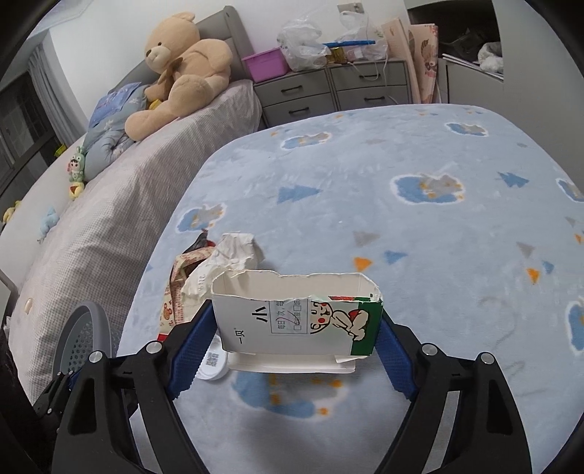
camera range to the torn carton: 97 mm
farther target (pixel (x=364, y=399), pixel (x=308, y=179)): Pixel (x=308, y=179)
pixel (x=363, y=394) observed depth: 115 mm
